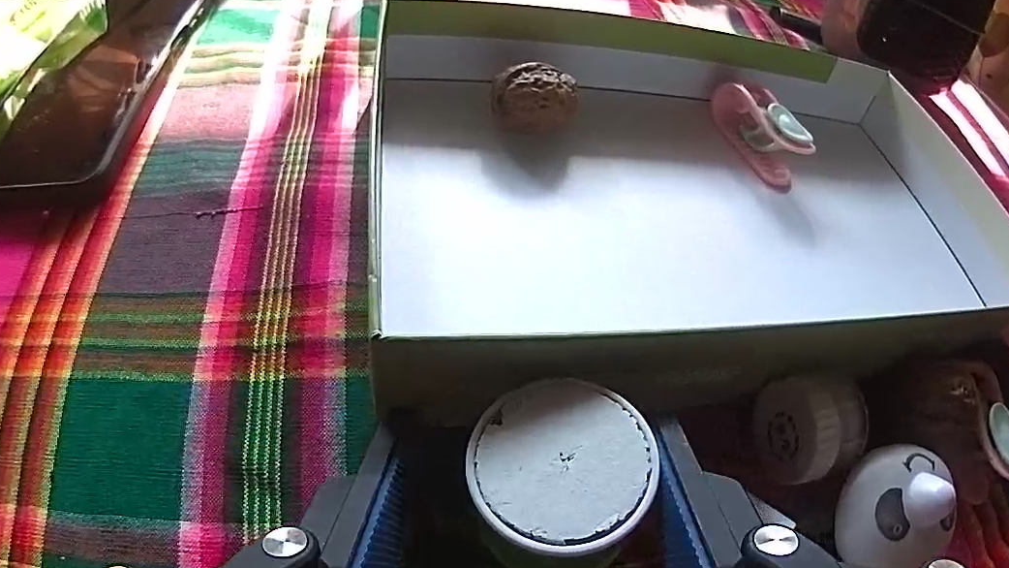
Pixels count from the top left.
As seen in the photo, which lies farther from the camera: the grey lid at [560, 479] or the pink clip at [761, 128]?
the pink clip
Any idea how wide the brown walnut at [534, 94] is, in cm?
2.9 centimeters
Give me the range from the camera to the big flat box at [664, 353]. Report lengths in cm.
11.8 centimeters
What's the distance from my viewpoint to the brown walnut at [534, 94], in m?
0.195 meters
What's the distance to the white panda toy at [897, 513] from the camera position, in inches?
4.4 inches
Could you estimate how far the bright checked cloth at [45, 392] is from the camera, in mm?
114 millimeters
